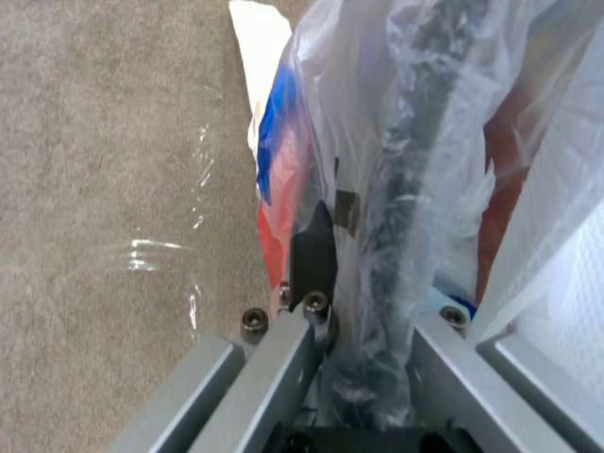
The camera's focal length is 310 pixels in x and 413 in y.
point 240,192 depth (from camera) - 17in.
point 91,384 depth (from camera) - 14in.
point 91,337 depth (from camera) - 15in.
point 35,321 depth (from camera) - 14in.
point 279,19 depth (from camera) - 18in.
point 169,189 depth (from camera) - 16in.
